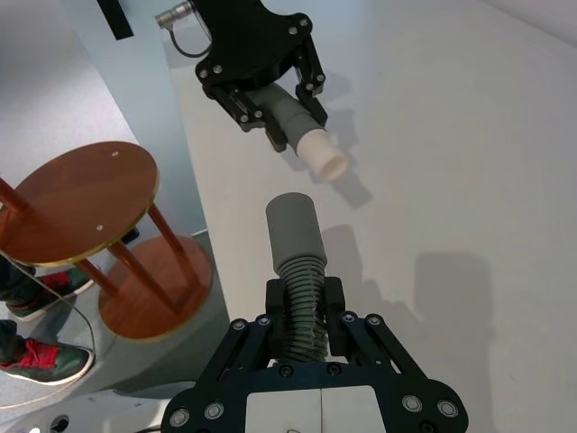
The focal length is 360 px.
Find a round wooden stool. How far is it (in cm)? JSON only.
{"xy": [70, 211], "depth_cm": 74.7}
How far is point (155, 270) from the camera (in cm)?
104.7
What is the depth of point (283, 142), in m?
0.24
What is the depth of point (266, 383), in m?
0.11
